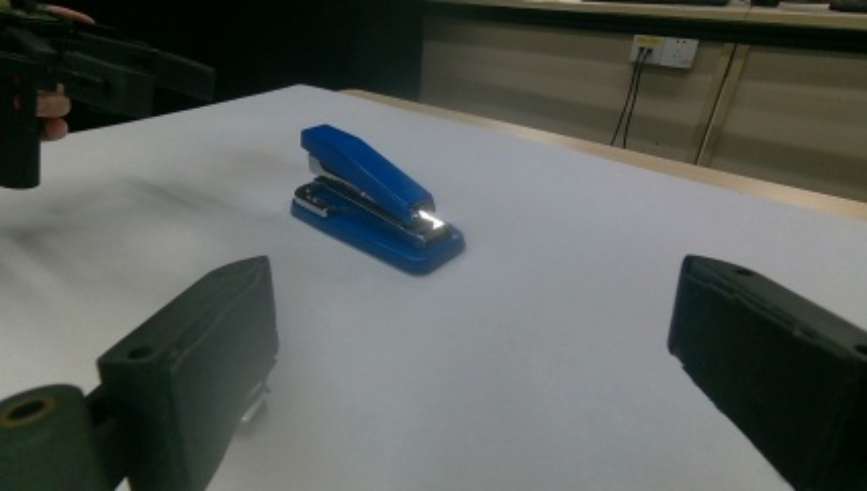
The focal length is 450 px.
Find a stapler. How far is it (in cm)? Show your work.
Position in the image: (362, 201)
Edges: (355, 247), (394, 166)
Span in the image = √((394 - 355)² + (247 - 166)²) = 90 px
True span ≈ 5.9 cm
Distance = focal length · true span / span in the image = 450 · 5.9 / 90 = 29.5 cm
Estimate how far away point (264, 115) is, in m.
0.546
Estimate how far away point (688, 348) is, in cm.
8.5
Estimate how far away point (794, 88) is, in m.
1.183
